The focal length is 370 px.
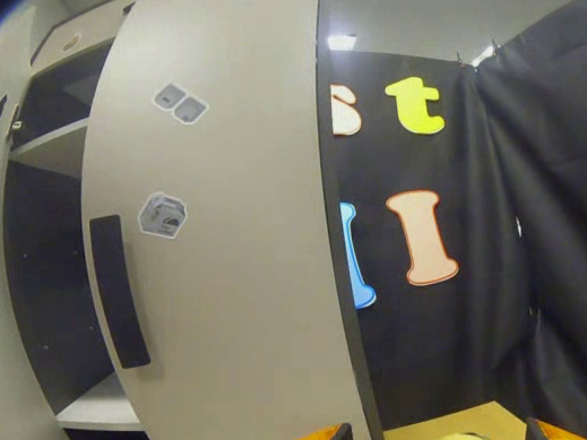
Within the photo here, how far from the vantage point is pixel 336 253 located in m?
0.36

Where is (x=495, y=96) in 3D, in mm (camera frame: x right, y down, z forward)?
(652, -528, 1062)

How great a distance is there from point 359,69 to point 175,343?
3.661ft

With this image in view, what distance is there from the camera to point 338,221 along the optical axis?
0.37 metres

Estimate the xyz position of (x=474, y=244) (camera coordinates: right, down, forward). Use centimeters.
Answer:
(56.0, 8.0, 101.5)

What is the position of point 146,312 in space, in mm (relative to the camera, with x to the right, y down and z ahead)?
(-143, 85, 307)

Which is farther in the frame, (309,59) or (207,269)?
(309,59)

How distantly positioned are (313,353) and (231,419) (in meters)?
0.12

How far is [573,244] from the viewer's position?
2.461 ft

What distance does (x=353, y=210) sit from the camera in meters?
0.93

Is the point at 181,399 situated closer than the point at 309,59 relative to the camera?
Yes

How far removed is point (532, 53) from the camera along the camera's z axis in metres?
0.85

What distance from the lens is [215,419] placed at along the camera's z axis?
0.31 m

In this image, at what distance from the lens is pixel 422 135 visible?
1.10 meters

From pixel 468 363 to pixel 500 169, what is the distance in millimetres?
747

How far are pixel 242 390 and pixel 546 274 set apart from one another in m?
0.95

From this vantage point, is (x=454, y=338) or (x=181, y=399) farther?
(x=454, y=338)

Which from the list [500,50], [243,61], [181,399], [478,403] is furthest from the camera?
[500,50]

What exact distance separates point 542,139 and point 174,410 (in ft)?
3.61

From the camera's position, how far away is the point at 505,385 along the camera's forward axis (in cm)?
89.6

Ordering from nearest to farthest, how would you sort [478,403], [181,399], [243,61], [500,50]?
[181,399] < [243,61] < [478,403] < [500,50]

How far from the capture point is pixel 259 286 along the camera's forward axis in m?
0.34

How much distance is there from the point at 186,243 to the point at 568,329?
1.04 meters
